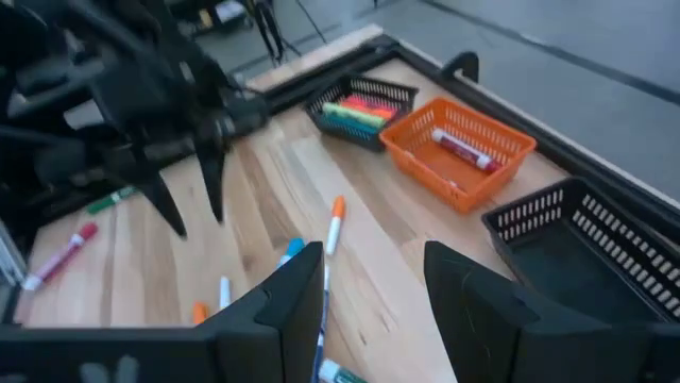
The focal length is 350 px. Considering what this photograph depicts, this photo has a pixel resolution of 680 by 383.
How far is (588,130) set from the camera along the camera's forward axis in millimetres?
1561

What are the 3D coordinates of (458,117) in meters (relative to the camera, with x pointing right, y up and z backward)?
(0.158, 0.101, -0.462)

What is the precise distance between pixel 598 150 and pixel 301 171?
4.962 feet

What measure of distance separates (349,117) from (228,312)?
1.623 feet

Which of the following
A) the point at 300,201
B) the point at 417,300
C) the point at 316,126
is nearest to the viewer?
the point at 417,300

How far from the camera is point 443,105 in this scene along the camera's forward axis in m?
0.48

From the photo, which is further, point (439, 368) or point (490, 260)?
point (490, 260)

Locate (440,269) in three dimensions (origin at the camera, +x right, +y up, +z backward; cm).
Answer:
(2.6, -2.0, -9.1)

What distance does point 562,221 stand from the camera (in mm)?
362

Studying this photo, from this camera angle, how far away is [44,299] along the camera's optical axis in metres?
0.48

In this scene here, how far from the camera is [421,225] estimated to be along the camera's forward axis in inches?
16.21

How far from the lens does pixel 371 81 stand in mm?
558

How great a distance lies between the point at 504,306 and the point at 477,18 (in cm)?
290.2

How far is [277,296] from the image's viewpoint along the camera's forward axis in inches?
2.73

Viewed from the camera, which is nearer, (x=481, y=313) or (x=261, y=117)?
(x=481, y=313)

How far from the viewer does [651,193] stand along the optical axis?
354 mm

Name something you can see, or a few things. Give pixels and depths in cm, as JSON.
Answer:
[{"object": "red-and-white marker", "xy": [460, 151], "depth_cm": 45.7}]

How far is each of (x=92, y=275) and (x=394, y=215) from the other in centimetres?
43.5
